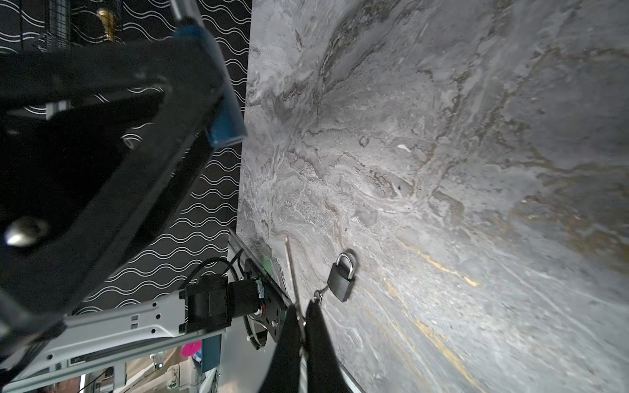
[INFO] relative depth the spot at pixel (444, 174) wrt the spot at pixel (518, 201): 37 millimeters
[INFO] nearer item, the spot at pixel (188, 329) vs the spot at pixel (134, 380): The spot at pixel (188, 329)
[INFO] the spot at pixel (297, 264) camera distance: 356 millimeters
[INFO] the spot at pixel (189, 34) depth estimate: 68 millimeters
[INFO] the spot at pixel (497, 372) observed depth: 142 millimeters
